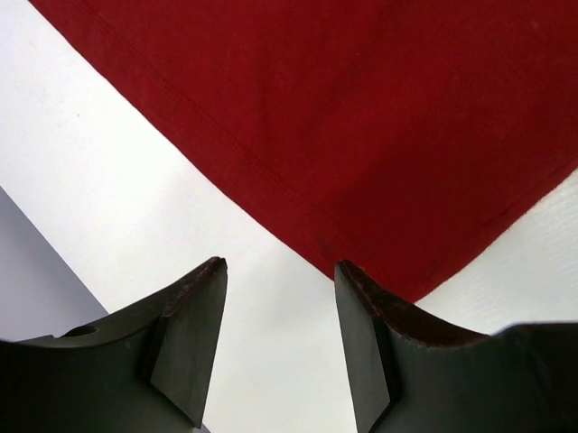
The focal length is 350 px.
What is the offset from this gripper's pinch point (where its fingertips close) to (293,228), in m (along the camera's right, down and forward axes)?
(0.007, -0.012, 0.069)

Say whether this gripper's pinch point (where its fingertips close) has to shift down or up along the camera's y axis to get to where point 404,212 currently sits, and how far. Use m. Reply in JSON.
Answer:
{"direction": "up", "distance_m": 0.021}

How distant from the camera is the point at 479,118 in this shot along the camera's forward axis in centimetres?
15.3

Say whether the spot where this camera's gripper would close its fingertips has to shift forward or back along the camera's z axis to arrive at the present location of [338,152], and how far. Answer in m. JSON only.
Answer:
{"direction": "forward", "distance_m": 0.038}

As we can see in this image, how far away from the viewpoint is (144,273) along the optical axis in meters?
0.30

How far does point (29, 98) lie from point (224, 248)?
211mm

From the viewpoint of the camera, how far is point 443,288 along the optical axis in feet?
0.63

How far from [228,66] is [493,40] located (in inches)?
5.21

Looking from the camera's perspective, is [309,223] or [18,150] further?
[18,150]

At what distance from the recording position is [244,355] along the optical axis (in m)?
0.29

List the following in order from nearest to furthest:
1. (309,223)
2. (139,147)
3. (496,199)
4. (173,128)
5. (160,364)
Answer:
1. (160,364)
2. (496,199)
3. (309,223)
4. (173,128)
5. (139,147)

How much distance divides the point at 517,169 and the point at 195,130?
0.18 meters

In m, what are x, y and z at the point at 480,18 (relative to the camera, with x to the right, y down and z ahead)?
(0.077, -0.083, 0.142)

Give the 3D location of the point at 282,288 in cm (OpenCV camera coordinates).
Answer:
(-0.6, 4.6, 24.3)

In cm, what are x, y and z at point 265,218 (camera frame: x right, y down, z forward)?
(-1.7, -0.2, 22.7)

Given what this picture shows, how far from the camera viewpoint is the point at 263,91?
196 mm

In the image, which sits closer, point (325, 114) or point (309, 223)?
point (325, 114)

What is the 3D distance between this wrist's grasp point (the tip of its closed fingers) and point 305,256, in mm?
75

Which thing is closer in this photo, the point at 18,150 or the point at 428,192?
the point at 428,192

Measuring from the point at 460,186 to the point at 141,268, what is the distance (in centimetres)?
25.7

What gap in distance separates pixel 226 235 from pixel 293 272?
0.181ft

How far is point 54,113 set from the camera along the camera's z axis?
0.28 meters

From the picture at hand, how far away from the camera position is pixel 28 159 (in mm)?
320

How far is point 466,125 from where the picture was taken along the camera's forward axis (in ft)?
0.51

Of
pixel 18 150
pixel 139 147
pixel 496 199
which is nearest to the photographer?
pixel 496 199

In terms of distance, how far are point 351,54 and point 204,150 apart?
109 millimetres

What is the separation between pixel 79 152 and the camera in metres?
0.28
